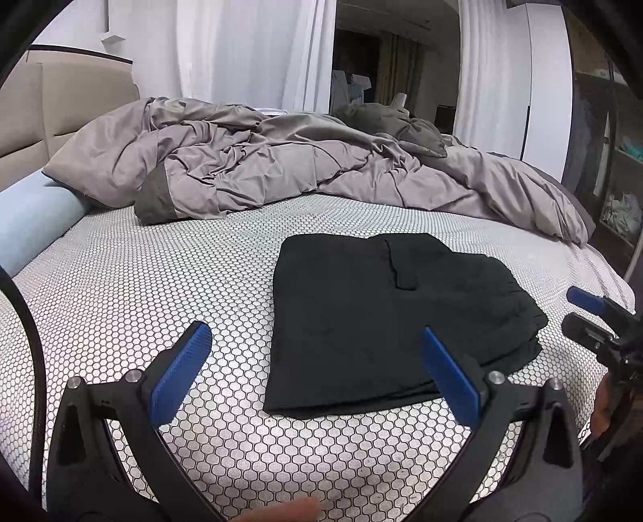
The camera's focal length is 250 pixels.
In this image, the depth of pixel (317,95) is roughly 1.73 meters.
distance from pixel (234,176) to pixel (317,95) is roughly 1.60 meters
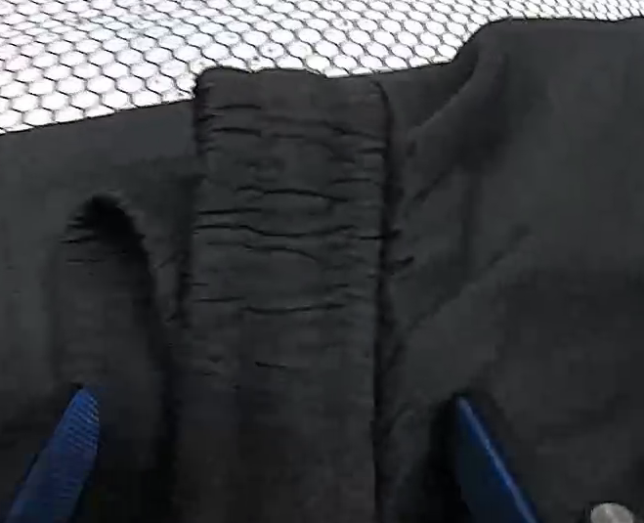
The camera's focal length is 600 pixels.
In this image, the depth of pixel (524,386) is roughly 0.15 meters.
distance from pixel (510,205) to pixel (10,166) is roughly 0.16 meters
